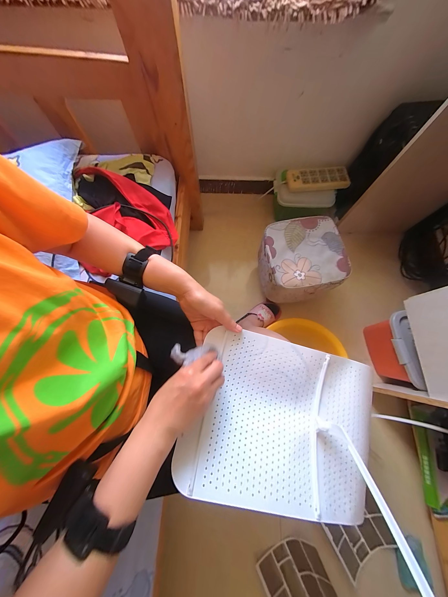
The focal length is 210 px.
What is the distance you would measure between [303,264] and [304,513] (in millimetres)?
609

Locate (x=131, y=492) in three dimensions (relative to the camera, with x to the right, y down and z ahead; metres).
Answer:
(-0.106, 0.222, 0.238)

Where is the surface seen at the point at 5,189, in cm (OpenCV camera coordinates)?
(-22.1, -11.0, 21.1)

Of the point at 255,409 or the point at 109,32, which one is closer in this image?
the point at 255,409

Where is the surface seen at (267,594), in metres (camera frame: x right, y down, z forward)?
(0.138, 0.950, 0.667)

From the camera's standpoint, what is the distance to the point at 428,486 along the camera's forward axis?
2.356ft

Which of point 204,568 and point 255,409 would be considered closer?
point 255,409

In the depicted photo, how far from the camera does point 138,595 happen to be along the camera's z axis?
16.23 inches

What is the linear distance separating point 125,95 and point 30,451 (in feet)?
2.450

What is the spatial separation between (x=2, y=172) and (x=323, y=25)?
77.1cm

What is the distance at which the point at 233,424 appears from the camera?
0.366 m

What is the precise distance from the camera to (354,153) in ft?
3.361

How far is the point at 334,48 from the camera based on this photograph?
58.0cm

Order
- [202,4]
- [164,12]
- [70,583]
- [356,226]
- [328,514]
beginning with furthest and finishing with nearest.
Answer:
[356,226]
[202,4]
[164,12]
[328,514]
[70,583]

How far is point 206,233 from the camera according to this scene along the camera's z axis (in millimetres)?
1105

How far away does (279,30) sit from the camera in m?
0.510

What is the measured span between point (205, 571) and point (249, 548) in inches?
6.37

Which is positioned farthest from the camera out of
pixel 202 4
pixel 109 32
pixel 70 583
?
pixel 109 32

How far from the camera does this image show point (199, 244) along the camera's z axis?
3.691 ft

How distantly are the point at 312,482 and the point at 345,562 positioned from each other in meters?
0.685

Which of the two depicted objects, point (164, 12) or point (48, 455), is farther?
point (164, 12)

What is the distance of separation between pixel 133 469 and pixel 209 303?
0.244 meters

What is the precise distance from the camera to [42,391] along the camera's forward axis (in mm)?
211
